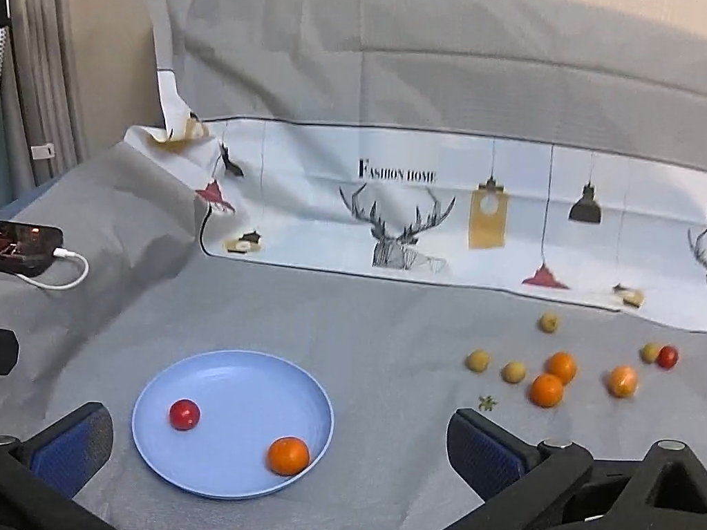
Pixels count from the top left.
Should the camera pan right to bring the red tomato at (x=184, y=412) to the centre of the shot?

no

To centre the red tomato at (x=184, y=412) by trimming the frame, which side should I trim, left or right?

right

